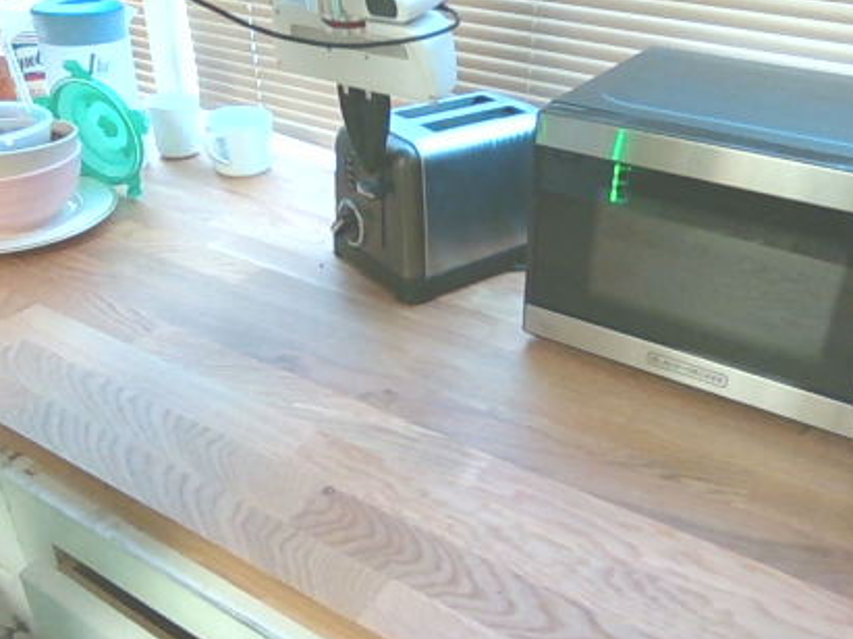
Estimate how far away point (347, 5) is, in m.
0.706
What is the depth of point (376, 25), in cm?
71.5
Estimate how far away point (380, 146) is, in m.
0.823
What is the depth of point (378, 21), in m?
0.712
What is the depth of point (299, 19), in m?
0.781
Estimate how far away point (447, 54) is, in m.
0.723
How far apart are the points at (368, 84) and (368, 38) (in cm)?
4.5
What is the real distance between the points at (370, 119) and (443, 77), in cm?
11.1
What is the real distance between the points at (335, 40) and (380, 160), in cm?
12.7
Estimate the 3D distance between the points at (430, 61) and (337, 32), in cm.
11.0
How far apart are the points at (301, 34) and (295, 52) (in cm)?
2.3
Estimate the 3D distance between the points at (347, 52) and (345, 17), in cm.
4.2
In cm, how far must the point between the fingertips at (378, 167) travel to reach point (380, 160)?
1.9
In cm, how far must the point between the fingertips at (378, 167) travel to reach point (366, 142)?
3.5
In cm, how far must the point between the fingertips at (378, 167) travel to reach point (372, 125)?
5.6
